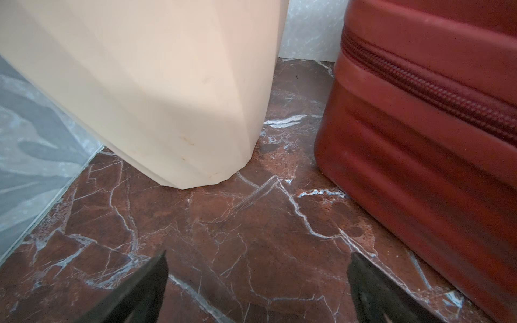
Question: For alignment with the suitcase at (415, 146), how should the TCP move across and up or down in its own frame (cm)?
Answer: Right by 9.3 centimeters, then up by 4.7 centimeters.

Question: Report the distance the suitcase at (415, 146) lies ahead of the fingertips along the gripper's heading. Measure in cm.
Answer: 3.6 centimeters.

